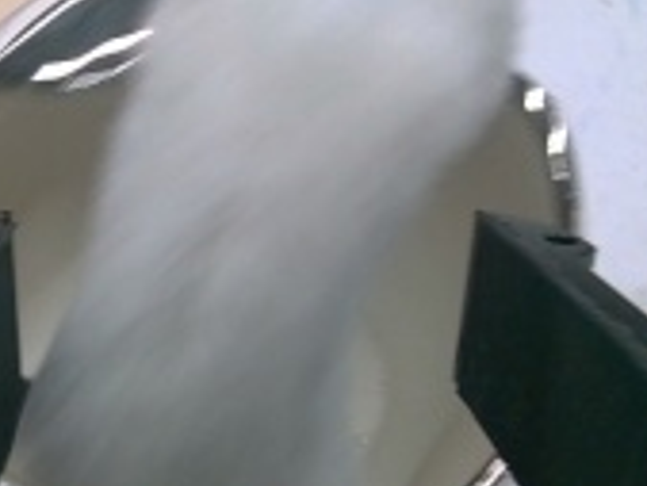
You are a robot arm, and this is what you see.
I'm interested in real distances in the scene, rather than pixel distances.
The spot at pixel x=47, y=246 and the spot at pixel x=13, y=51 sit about 0.036 m from each other.
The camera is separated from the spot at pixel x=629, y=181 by 0.276 m.
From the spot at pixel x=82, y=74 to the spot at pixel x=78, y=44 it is 0.006 m.
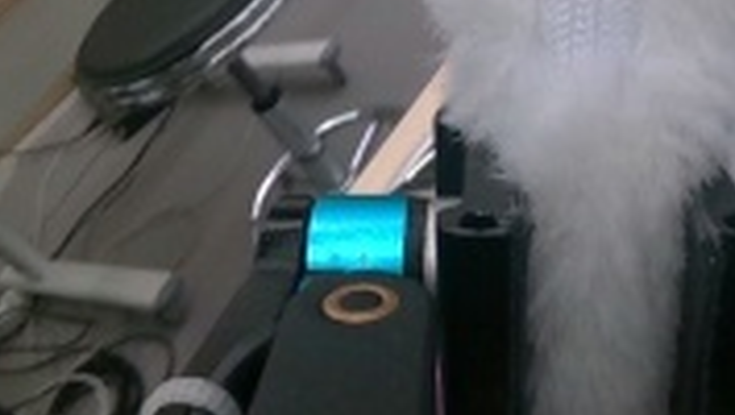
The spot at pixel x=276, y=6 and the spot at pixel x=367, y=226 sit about 1.019 m from each other.
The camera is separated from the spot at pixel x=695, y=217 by 0.086 m.
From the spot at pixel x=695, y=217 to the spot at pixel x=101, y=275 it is 1.713 m.
